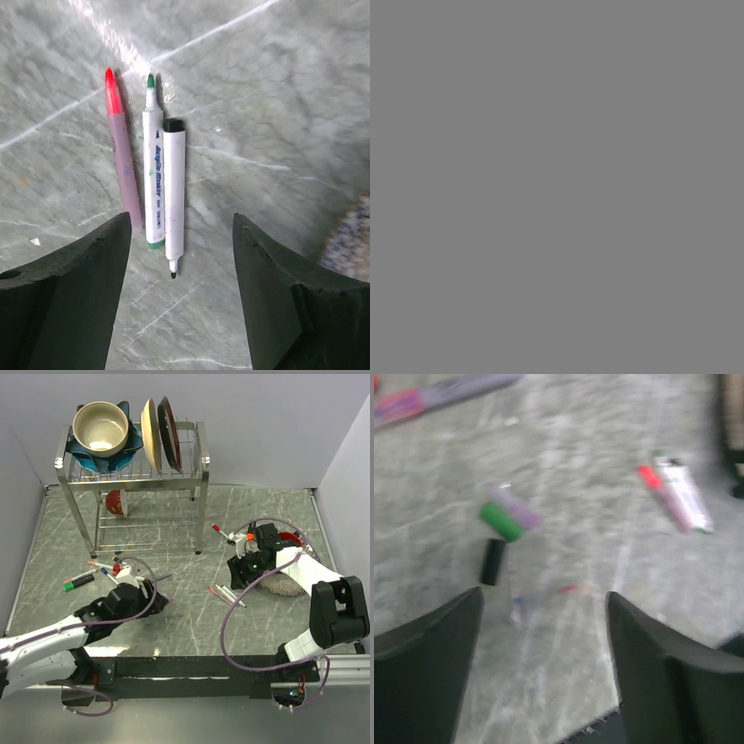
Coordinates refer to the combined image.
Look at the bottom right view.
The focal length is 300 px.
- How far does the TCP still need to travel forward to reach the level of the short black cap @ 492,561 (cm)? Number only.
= 4.3
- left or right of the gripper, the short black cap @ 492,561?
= left
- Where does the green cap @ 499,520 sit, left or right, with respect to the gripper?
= left
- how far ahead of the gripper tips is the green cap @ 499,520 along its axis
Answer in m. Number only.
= 0.064
